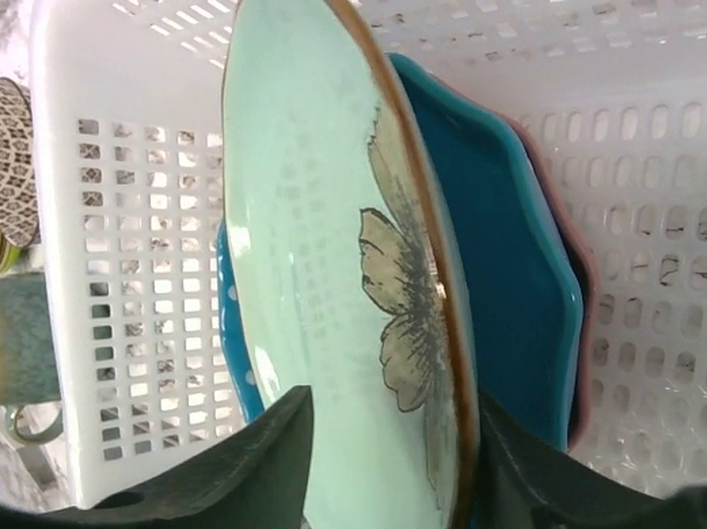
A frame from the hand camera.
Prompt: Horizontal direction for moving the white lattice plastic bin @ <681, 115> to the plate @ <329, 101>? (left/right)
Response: left

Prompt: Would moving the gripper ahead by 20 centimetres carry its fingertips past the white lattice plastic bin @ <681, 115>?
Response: yes

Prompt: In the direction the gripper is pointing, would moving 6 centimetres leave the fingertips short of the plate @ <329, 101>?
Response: no

